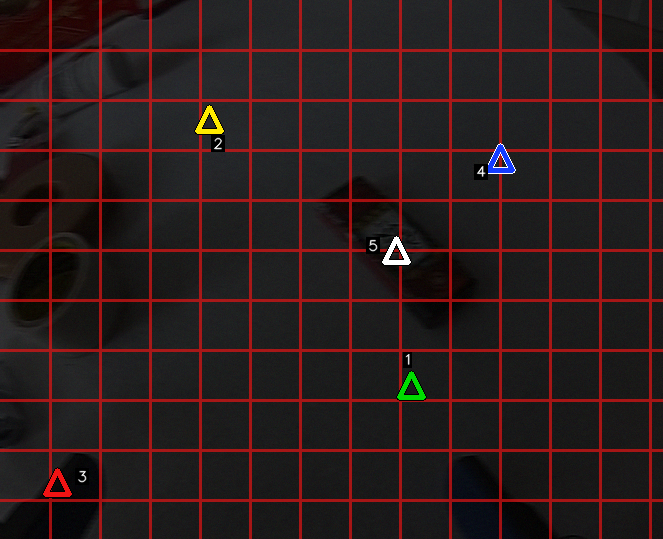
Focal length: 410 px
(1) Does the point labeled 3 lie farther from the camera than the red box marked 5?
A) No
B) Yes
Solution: A) No
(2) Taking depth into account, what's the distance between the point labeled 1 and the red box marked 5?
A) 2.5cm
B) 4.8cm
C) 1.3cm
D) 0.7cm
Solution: B) 4.8cm
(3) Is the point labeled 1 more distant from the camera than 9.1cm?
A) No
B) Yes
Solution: B) Yes
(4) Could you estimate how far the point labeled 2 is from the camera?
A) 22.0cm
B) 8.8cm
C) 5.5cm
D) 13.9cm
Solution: A) 22.0cm
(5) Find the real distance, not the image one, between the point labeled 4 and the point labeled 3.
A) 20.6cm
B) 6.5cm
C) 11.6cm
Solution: A) 20.6cm
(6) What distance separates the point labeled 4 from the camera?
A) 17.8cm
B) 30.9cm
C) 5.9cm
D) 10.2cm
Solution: A) 17.8cm
